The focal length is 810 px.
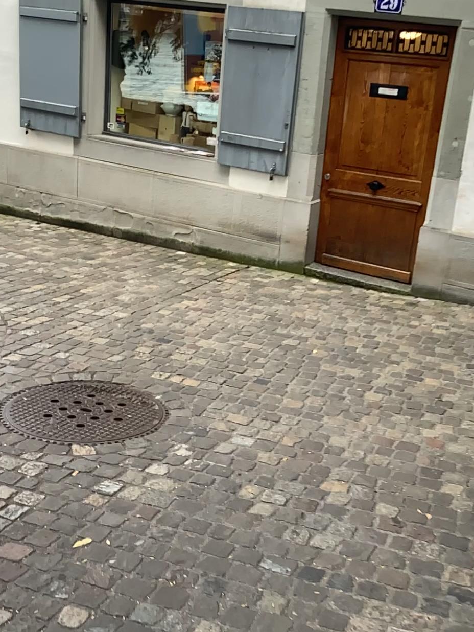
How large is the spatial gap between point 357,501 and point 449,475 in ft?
1.64

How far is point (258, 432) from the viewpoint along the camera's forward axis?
357 cm

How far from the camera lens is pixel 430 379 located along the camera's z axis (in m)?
4.40

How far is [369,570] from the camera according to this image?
255 centimetres

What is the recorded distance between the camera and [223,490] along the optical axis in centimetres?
303

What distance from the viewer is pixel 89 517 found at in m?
2.76

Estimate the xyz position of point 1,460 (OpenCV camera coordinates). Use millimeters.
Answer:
(-888, 544, 3116)

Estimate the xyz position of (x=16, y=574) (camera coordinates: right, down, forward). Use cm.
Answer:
(-64, 75, 240)

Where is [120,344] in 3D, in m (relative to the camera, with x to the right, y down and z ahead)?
(-0.65, 0.16, 4.56)

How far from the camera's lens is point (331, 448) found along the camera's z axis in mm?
3458

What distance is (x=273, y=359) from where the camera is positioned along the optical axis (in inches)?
177

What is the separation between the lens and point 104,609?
7.47ft

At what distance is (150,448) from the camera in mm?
3344
